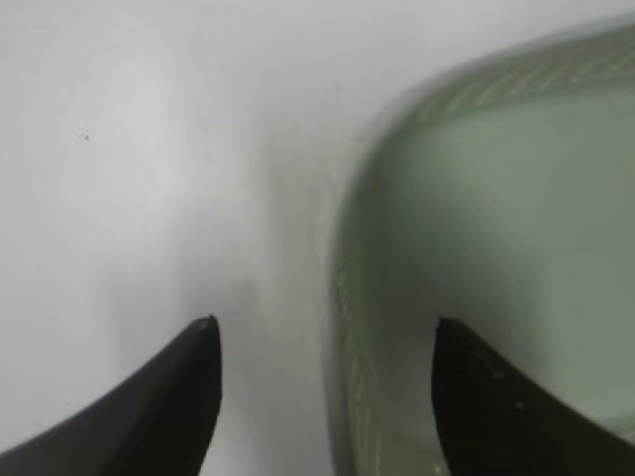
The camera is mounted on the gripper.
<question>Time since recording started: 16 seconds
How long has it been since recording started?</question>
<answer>It has been 16 seconds since recording started.</answer>
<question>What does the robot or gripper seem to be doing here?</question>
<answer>Possibly reaching toward a grey-green container</answer>
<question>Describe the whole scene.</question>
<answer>Two dark gripper fingers reach in from the bottom of a blurry close-up view. On the right is a grey-green, tray-like object with a rounded corner and a ridged rim. The rest of the view is a plain, pale surface with a soft shadow and a few tiny dark specks.</answer>
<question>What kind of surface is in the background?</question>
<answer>A plain, pale, smooth surface</answer>
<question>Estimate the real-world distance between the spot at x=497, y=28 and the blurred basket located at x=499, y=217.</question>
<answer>That's roughly 58 millimeters.</answer>
